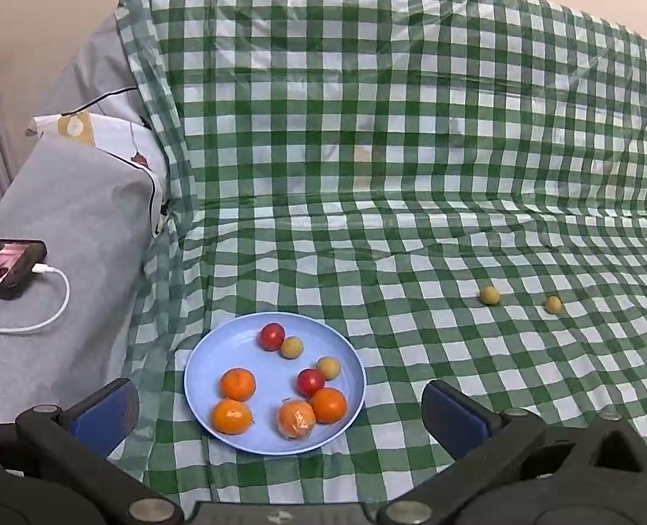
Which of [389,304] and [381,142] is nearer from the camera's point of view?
[389,304]

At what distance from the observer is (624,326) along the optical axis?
1.863 ft

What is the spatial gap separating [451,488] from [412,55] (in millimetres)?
757

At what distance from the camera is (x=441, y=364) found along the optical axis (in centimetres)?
50.9

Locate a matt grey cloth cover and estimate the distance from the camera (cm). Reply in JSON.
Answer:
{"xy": [61, 215], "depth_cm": 43.2}

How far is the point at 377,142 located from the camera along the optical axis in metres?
0.757

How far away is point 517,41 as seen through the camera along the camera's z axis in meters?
0.699

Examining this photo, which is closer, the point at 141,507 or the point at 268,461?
the point at 141,507

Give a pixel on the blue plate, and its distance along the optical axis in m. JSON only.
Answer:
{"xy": [202, 385], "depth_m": 0.439}

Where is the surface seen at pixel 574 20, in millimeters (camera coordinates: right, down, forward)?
(528, -497, 689)

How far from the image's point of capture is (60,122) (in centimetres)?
57.8

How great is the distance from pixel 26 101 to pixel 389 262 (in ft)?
2.918

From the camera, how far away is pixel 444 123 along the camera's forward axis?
0.754 metres

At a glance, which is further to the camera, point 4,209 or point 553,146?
point 553,146

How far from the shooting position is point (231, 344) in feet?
1.628

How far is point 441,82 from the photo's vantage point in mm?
722

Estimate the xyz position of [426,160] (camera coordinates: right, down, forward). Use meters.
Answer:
(0.193, -0.189, 0.782)

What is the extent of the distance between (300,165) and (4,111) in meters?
0.750

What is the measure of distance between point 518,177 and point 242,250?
1.854 feet
